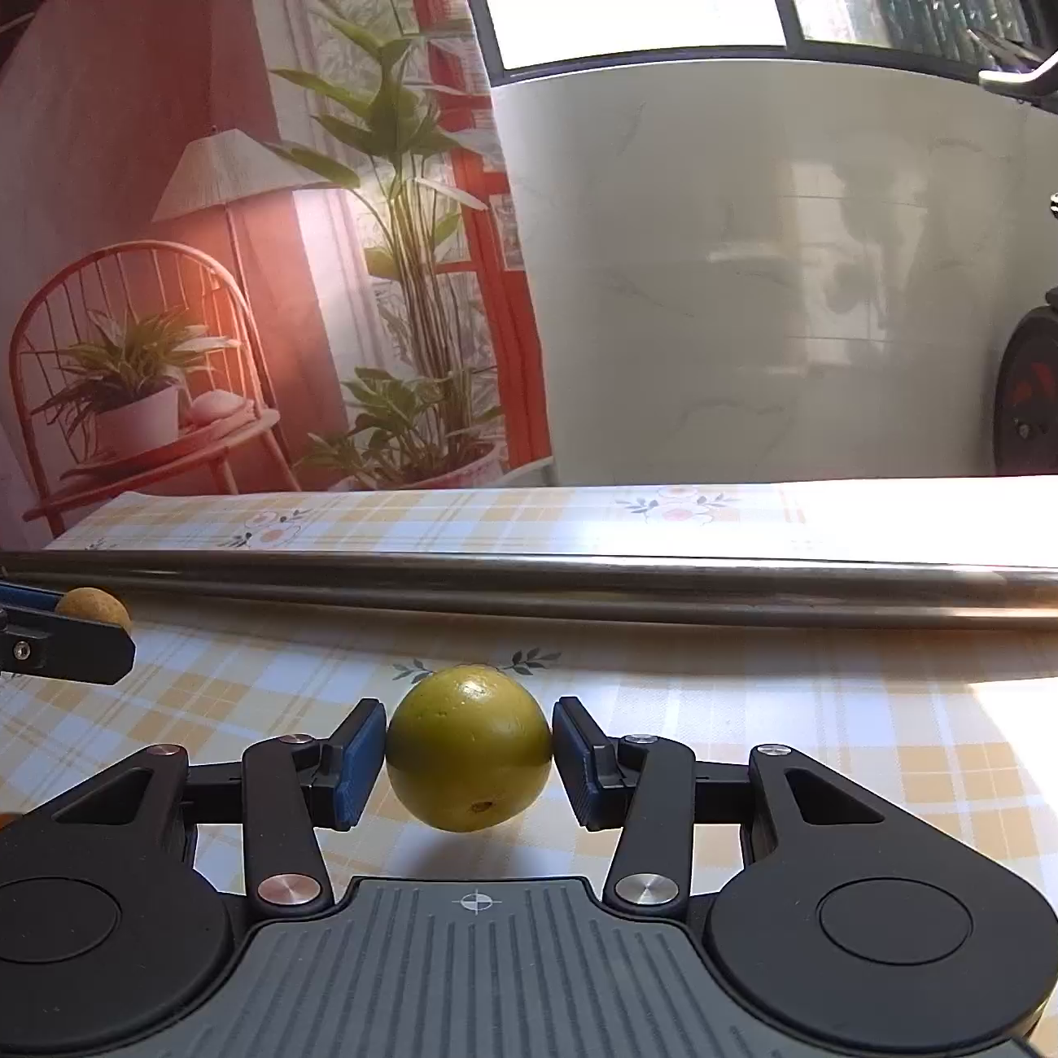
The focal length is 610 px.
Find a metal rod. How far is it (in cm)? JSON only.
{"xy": [784, 592], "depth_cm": 21.8}
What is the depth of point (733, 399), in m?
1.192
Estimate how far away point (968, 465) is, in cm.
102.3
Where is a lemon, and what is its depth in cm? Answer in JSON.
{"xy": [467, 751], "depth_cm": 12.9}
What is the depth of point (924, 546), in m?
0.252
